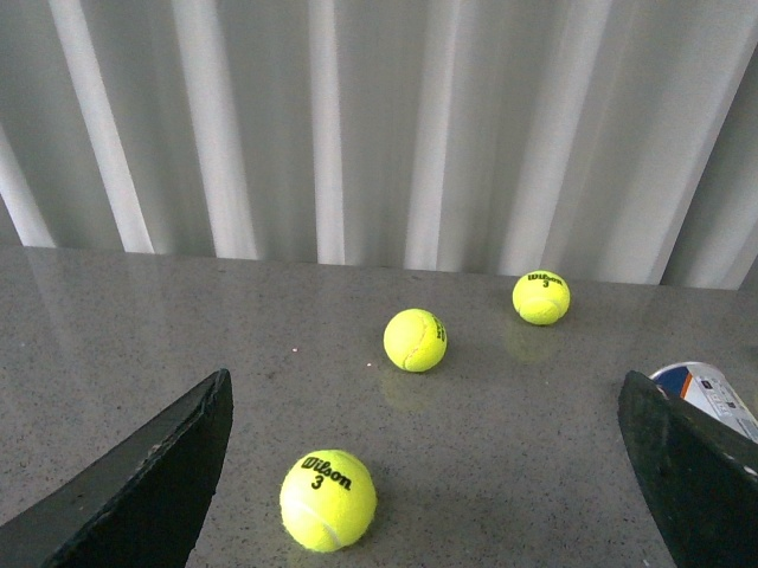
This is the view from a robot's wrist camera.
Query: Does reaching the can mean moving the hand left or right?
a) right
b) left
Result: a) right
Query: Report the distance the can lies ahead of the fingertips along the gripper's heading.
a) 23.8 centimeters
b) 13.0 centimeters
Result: a) 23.8 centimeters
